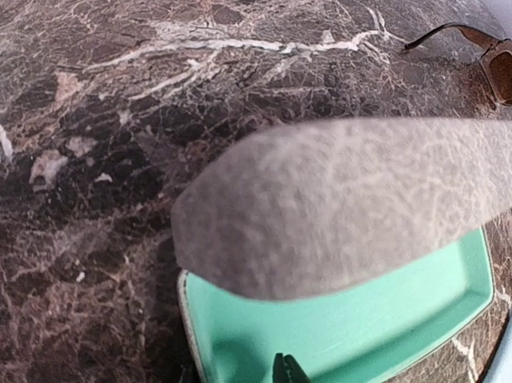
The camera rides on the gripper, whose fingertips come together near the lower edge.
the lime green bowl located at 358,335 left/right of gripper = Right
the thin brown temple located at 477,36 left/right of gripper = Right
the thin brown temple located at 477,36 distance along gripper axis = 15.9 cm
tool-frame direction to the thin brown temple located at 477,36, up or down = Up
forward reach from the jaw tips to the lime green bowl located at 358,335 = 1.9 cm
